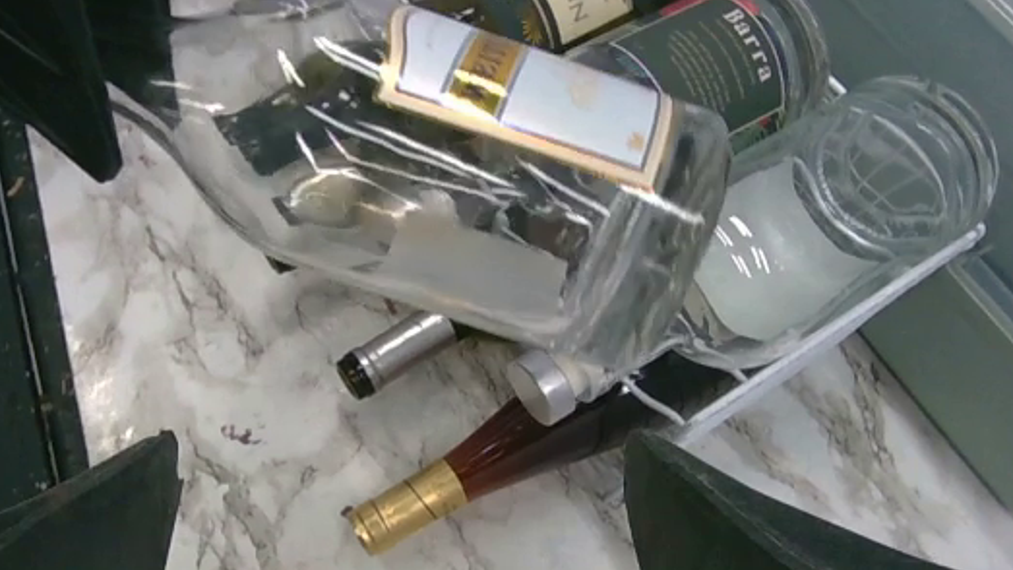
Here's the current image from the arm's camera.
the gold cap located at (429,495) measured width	0.026 meters.
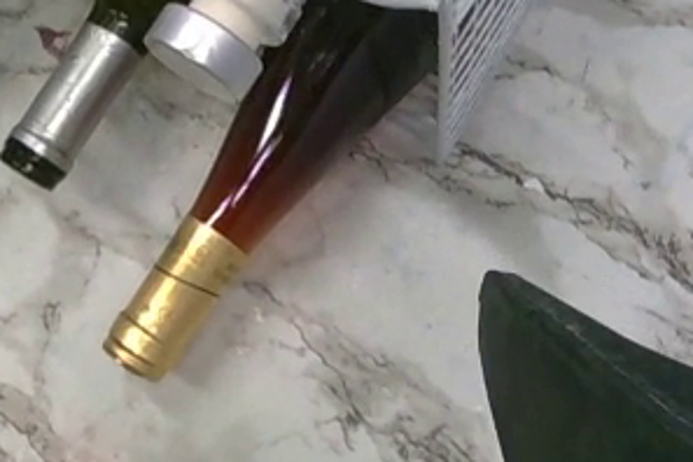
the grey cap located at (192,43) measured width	0.018 meters.
